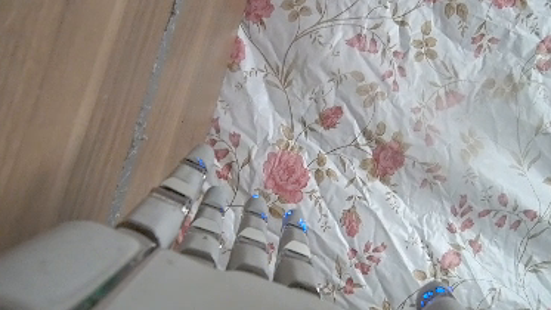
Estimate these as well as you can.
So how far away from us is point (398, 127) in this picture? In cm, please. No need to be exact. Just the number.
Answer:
55
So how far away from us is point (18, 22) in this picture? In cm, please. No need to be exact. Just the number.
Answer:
14
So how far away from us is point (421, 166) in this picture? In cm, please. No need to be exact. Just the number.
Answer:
55
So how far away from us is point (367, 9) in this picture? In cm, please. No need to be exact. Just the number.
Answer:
57
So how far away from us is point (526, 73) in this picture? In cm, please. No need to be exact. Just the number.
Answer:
56
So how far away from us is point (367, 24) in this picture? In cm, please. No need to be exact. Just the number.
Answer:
56
